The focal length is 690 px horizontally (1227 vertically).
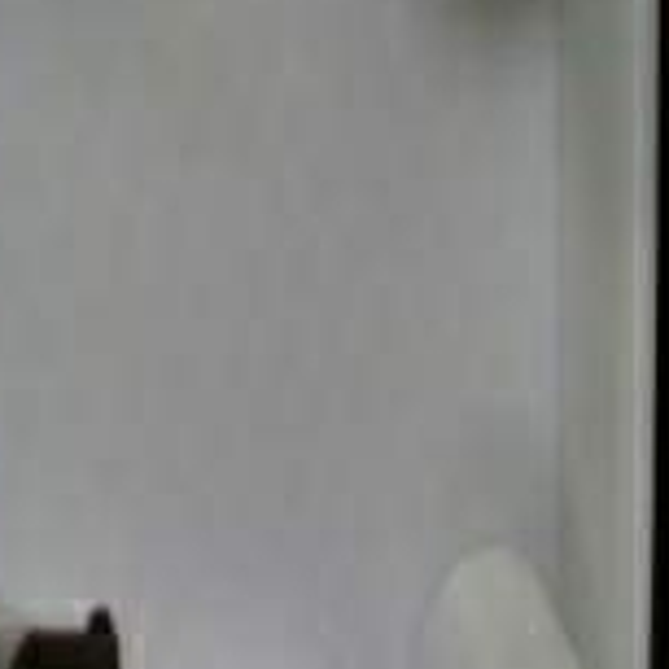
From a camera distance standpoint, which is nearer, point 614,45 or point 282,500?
point 614,45

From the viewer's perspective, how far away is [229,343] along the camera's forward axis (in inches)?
5.59

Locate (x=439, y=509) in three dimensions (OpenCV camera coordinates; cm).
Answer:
(2.3, 2.2, 15.4)

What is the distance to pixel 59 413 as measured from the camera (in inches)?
5.50

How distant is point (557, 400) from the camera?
15.3cm

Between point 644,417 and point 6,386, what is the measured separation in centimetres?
12.2

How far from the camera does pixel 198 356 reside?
0.465 ft

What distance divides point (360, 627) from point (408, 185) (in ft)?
0.186

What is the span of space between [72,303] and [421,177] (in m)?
0.071

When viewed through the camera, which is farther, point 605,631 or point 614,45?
point 605,631

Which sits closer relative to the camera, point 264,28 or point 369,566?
point 264,28

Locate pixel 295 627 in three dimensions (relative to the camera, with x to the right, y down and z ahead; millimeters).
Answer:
(-9, 36, 153)

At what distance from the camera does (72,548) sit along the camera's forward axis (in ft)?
0.473

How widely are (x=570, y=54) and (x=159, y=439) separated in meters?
0.093

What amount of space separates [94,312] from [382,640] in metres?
0.074

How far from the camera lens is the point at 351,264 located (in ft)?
0.467

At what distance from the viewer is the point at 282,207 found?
13.9cm

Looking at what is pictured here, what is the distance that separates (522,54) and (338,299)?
0.047 m

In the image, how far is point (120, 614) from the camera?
0.147 meters

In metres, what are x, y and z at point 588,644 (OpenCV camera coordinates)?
(0.055, 0.038, 0.149)

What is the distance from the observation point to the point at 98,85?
0.131 m
